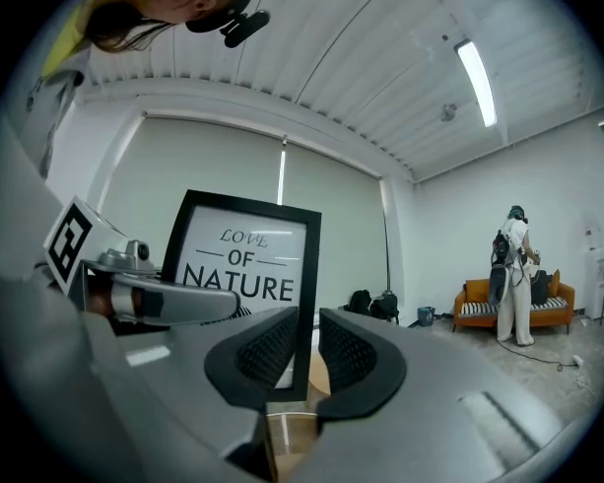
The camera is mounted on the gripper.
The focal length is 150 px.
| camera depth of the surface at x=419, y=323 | 1.9m |
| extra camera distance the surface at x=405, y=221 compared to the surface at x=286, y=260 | 1.9m |
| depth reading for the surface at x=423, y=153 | 1.9m |
